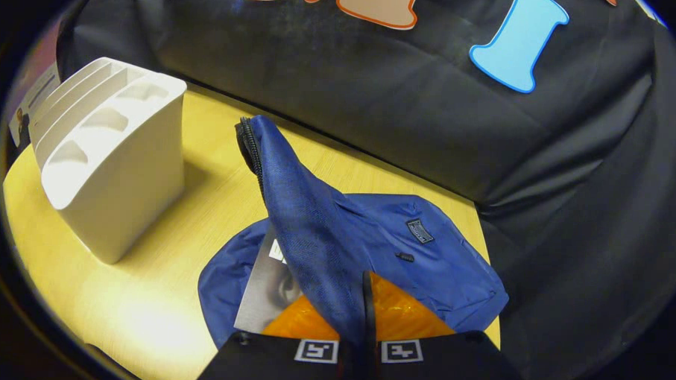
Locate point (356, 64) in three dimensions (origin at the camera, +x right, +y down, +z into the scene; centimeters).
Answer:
(3.2, -27.7, 40.7)

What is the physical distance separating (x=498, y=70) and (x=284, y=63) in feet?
1.46

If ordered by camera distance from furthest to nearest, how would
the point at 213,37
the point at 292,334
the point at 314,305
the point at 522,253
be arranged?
1. the point at 522,253
2. the point at 213,37
3. the point at 314,305
4. the point at 292,334

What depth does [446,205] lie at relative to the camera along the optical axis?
564 mm

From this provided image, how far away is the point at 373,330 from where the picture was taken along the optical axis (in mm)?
82

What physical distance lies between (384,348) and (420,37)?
492 millimetres

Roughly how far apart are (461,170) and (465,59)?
30.2 cm

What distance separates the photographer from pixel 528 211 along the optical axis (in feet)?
1.86

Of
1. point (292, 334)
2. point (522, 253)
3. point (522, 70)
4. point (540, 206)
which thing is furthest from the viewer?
point (522, 253)

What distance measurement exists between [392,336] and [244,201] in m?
0.35

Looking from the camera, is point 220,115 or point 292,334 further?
point 220,115

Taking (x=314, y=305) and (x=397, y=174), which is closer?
(x=314, y=305)

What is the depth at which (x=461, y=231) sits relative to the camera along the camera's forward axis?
50.7 cm

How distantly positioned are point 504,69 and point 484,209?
444 millimetres

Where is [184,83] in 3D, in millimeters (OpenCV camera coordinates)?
(-202, -148, 232)

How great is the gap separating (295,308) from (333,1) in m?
0.50

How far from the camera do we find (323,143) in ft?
1.88

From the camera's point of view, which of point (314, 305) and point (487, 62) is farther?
point (487, 62)

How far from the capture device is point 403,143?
0.52 m

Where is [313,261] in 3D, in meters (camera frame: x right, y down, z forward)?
(-0.013, 0.043, 0.121)

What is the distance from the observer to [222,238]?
315 millimetres

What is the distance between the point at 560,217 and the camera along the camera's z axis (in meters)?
0.53

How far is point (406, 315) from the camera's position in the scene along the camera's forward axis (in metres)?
0.09
